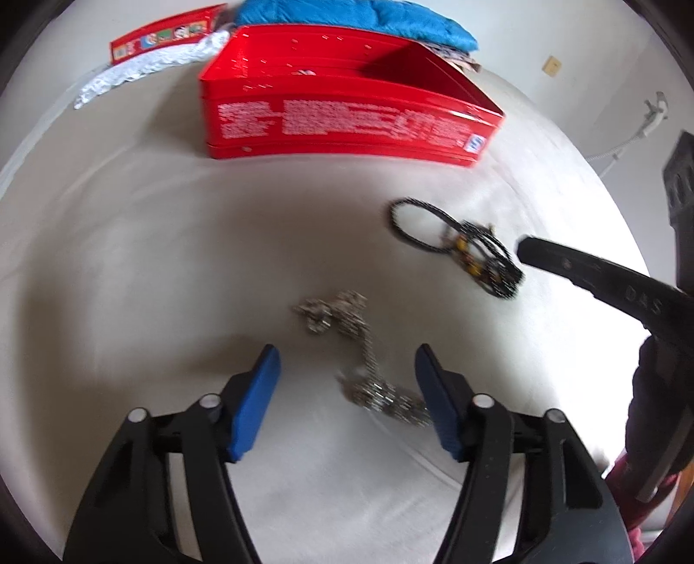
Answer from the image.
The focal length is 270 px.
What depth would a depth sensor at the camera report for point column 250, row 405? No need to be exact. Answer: 8 cm
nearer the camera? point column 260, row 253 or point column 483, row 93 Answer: point column 260, row 253
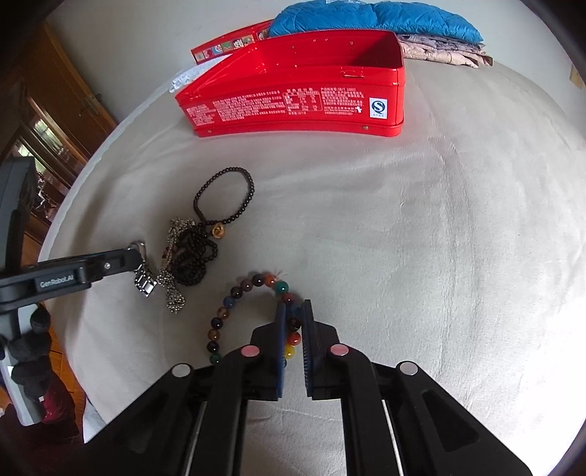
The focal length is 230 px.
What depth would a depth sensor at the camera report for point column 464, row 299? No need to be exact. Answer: 10 cm
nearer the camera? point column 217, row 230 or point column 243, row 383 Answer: point column 243, row 383
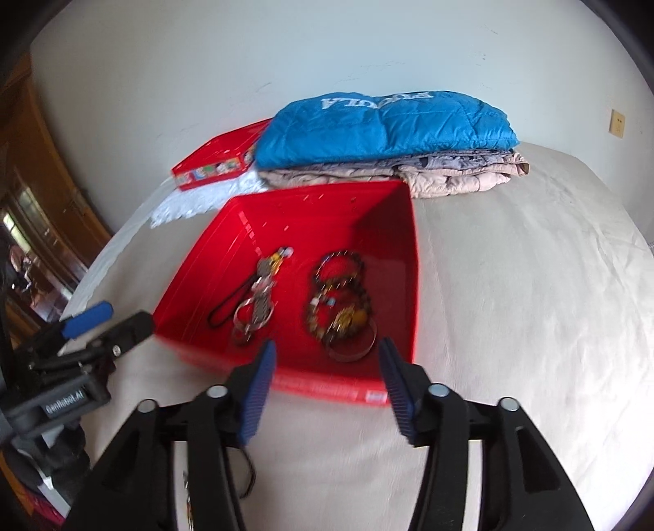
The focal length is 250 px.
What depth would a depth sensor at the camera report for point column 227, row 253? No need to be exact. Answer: 34 cm
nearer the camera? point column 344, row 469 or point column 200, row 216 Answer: point column 344, row 469
